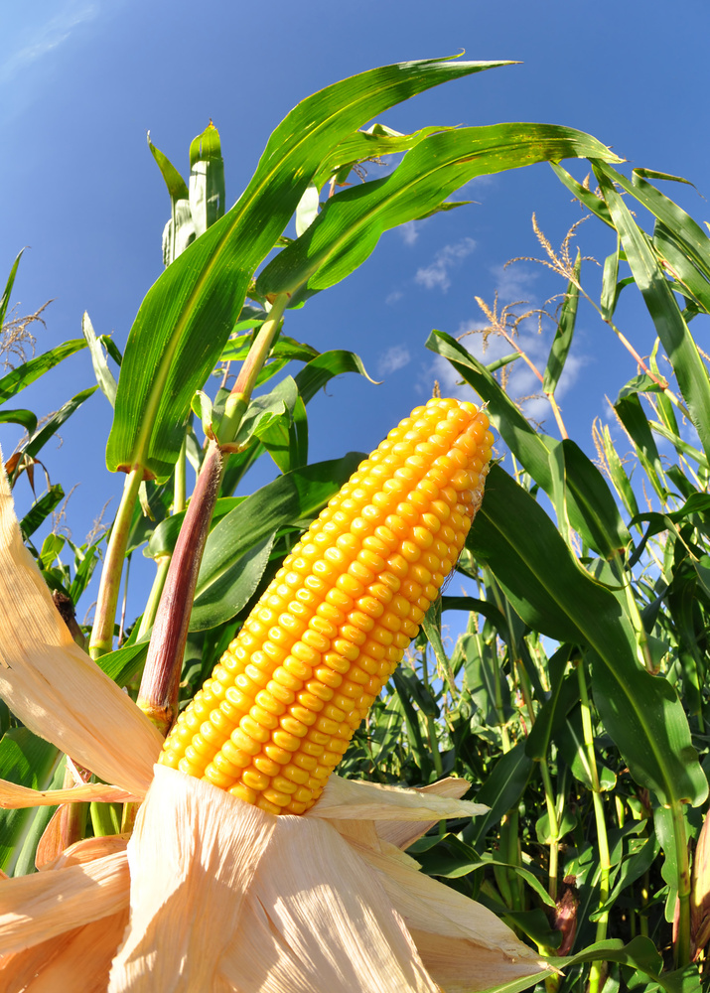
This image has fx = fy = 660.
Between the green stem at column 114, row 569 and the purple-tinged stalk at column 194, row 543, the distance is 94mm.
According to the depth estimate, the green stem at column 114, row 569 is 457mm from the camera.
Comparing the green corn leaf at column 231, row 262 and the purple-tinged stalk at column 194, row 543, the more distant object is the green corn leaf.
